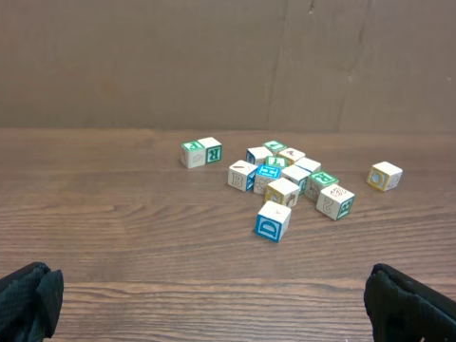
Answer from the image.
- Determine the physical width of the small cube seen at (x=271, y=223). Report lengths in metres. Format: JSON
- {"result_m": 0.034}
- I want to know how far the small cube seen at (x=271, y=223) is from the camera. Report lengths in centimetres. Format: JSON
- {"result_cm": 34.2}
